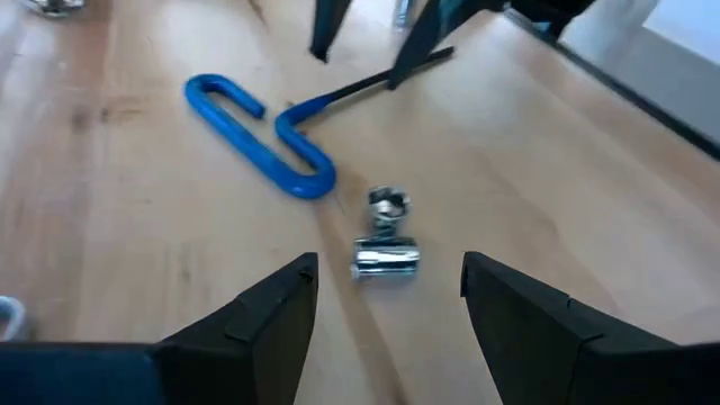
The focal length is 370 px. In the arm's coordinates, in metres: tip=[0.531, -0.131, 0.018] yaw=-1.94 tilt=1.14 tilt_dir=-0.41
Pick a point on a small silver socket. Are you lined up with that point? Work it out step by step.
Small silver socket: pixel (387, 244)
Going straight down, the gripper lands at: (386, 306)
Offset right in the image ≈ -0.001 m
Offset up in the image ≈ 0.017 m
Image right, in the arm's axes = (cos(yaw), sin(yaw)) = (cos(-1.94), sin(-1.94)) = (-0.361, -0.933)
Image up, in the arm's axes = (-sin(yaw), cos(yaw)) = (0.933, -0.361)
Move = offset right × image right + offset up × image up = -0.001 × (-0.361, -0.933) + 0.017 × (0.933, -0.361) = (0.016, -0.005) m
Goal = tip + move = (0.531, -0.131) + (0.016, -0.005) = (0.547, -0.136) m
Length of the move = √(0.016² + (-0.005)²) = 0.017 m
Lined up (within 0.02 m)? 0.017 < 0.02, so yes
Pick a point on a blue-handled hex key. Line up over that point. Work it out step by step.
Blue-handled hex key: pixel (253, 147)
Going straight down, the gripper lands at: (386, 306)
Offset right in the image ≈ -0.059 m
Offset up in the image ≈ 0.068 m
Image right, in the arm's axes = (cos(yaw), sin(yaw)) = (cos(-1.94), sin(-1.94)) = (-0.361, -0.933)
Image up, in the arm's axes = (-sin(yaw), cos(yaw)) = (0.933, -0.361)
Move = offset right × image right + offset up × image up = -0.059 × (-0.361, -0.933) + 0.068 × (0.933, -0.361) = (0.085, 0.030) m
Goal = tip + move = (0.531, -0.131) + (0.085, 0.030) = (0.616, -0.101) m
Length of the move = √(0.085² + 0.030²) = 0.090 m
Lined up already (within 0.02 m)? 0.090 ≥ 0.02, so no
